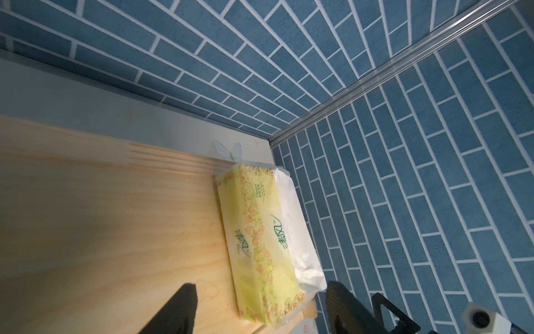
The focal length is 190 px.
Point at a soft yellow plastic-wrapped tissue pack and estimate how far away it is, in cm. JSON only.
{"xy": [269, 294], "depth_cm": 14.5}
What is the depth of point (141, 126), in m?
0.367
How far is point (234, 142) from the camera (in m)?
0.566
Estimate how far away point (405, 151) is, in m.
0.500
